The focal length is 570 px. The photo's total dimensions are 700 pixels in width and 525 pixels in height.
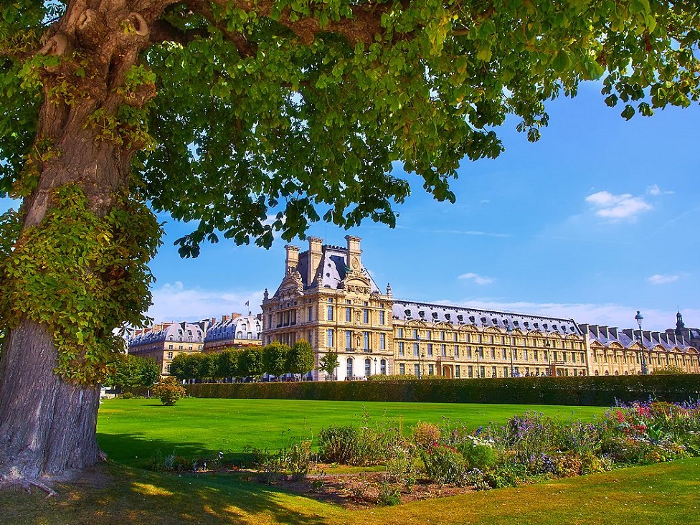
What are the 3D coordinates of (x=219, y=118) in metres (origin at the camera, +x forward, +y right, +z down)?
(9.61, -2.20, -2.41)

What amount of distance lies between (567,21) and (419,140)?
2.23 meters

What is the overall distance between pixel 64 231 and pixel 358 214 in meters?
4.87

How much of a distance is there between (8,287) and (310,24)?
4505mm

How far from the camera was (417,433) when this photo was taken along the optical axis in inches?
409

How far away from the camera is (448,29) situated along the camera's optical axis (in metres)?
5.41

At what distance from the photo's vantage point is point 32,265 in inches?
235

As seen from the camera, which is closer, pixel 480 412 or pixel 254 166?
pixel 254 166

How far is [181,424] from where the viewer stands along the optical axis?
1883cm

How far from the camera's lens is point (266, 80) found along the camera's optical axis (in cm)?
751

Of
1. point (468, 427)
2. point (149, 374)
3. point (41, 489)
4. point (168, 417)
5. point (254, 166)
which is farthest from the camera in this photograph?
point (149, 374)

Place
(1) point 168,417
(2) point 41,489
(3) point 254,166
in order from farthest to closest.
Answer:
1. (1) point 168,417
2. (3) point 254,166
3. (2) point 41,489

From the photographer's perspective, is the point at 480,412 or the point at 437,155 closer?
the point at 437,155

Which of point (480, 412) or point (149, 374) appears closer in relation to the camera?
point (480, 412)

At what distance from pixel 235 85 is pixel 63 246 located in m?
3.20

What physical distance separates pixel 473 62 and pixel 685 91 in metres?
2.61

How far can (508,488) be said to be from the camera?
823 cm

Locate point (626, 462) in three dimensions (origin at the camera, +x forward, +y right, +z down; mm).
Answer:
(10215, 4891, 3548)

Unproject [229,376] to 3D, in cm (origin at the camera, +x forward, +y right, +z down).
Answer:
(7852, -1658, 1557)

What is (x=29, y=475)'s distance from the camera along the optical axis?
547 centimetres

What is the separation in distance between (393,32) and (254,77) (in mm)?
1987

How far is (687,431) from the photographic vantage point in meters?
12.1

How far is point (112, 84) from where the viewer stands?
23.0 feet
